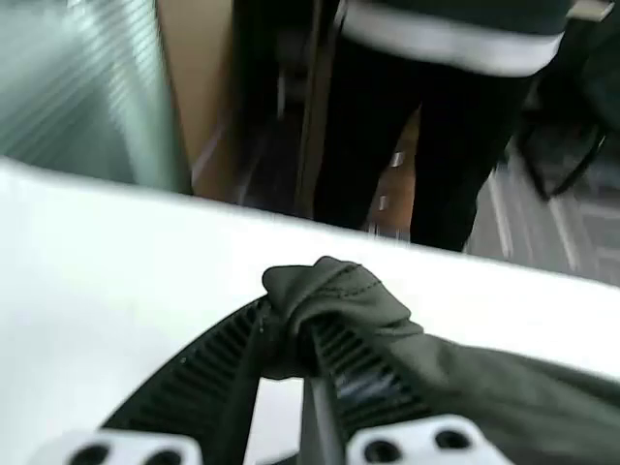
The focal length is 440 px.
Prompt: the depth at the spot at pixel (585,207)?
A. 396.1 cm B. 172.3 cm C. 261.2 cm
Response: B.

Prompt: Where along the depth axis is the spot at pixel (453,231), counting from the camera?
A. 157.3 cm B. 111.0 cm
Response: B.

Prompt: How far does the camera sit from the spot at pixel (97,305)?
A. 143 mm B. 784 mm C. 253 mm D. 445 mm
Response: D.

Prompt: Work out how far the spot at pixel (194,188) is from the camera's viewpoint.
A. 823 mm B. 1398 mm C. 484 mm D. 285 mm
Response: B.

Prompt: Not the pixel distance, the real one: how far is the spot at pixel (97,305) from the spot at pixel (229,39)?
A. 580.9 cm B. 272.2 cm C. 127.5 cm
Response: C.

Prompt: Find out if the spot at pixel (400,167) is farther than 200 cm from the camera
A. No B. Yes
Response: A.

